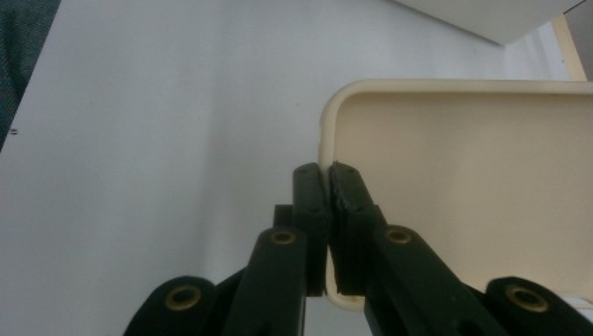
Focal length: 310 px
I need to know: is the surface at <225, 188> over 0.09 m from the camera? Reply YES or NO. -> YES
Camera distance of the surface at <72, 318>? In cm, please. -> 13.3 cm
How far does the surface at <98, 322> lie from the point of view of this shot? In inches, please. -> 5.3 in
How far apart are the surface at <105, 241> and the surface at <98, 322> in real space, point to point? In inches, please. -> 1.4 in
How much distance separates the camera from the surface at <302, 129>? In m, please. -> 0.205 m
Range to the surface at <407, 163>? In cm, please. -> 9.7 cm
